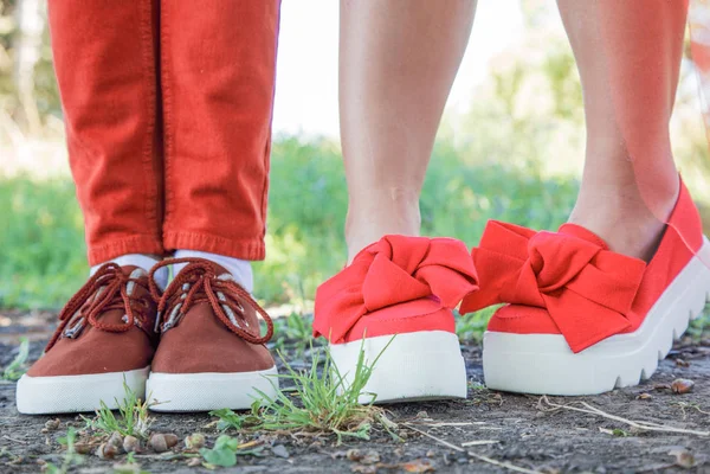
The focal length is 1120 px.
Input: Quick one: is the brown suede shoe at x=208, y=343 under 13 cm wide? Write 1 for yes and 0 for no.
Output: 1
